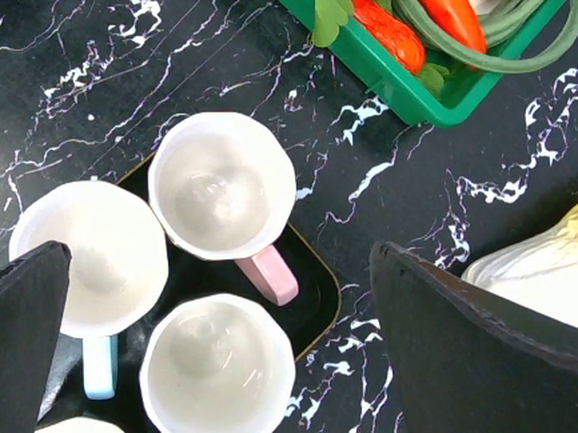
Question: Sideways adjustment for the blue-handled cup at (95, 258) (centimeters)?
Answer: 6.9 centimeters left.

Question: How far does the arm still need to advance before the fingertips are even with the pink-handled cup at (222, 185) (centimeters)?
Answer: ~13.4 centimeters.

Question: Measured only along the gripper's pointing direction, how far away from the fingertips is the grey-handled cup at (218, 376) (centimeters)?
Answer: ~3.1 centimeters.

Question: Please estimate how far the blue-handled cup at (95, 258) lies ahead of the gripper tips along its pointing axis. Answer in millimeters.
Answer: ~73 millimeters.

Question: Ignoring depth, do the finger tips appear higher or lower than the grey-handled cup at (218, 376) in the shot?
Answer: Higher.

